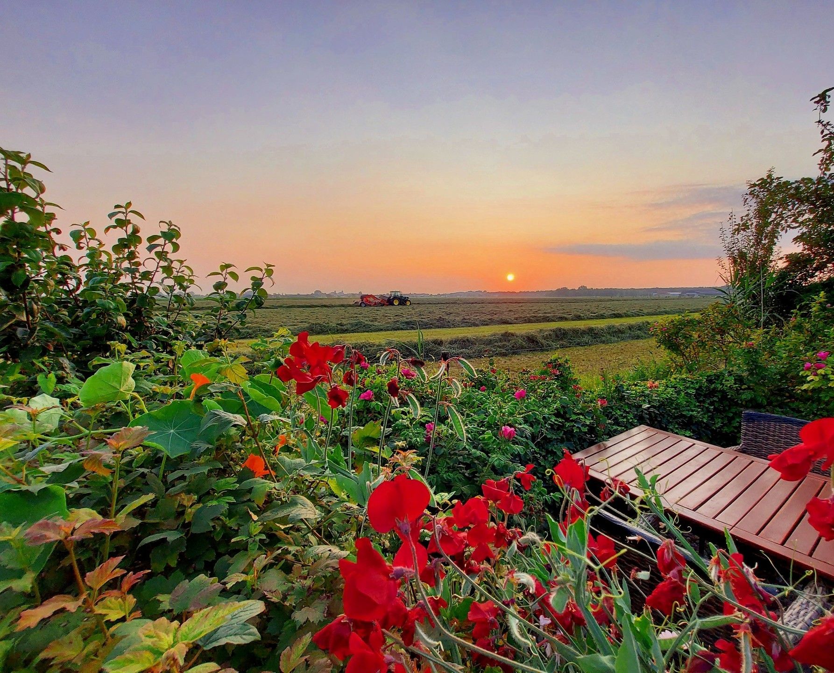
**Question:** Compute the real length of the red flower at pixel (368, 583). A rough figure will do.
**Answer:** approximately 5 centimetres

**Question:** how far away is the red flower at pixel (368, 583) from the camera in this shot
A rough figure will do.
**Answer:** approximately 28 centimetres

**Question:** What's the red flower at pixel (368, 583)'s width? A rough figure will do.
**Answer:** approximately 3 centimetres

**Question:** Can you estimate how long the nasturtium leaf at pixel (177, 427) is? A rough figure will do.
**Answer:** approximately 8 centimetres

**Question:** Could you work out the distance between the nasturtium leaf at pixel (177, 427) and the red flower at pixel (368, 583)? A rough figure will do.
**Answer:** approximately 21 centimetres

